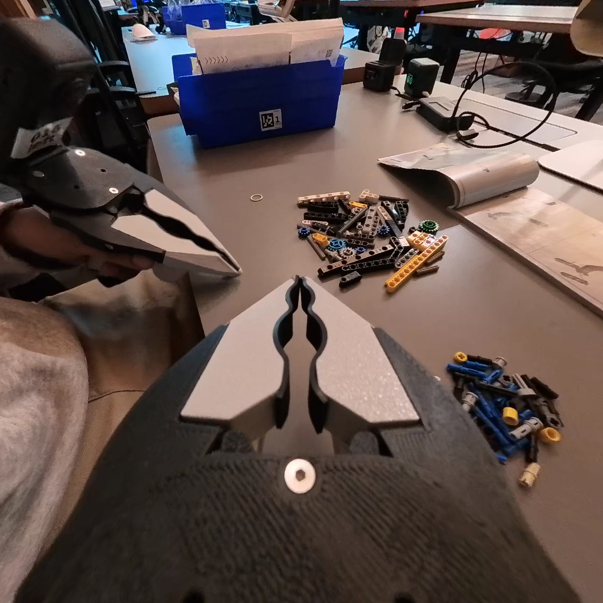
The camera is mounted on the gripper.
please estimate depth for point <264, 240>
A: 28.5 in
B: 18.1 in
C: 11.5 in
C: 11.5 in

Tell me the distance from the viewpoint to the blue bin seen at <261, 98>.
A: 9.2 in
B: 16.7 in
B: 16.7 in

What's the depth to point <135, 377>?
A: 8.7 in
B: 4.4 in
A: 8.7 in

Farther one, point <535, 171> or point <228, 291>?
A: point <228, 291>
B: point <535, 171>
B: point <535, 171>

nearer the camera? point <294, 350> or point <576, 238>
A: point <294, 350>
B: point <576, 238>
A: point <294, 350>

How far is point <388, 330> from where the picture was taken?
A: 8.3 in
B: 4.1 in
C: 2.0 in
A: 8.3 in

Could you work out the distance between the blue bin seen at <261, 98> and point <294, 350>?
A: 8.9 in
B: 2.3 in
C: 4.5 in
D: 17.5 in
D: 17.5 in

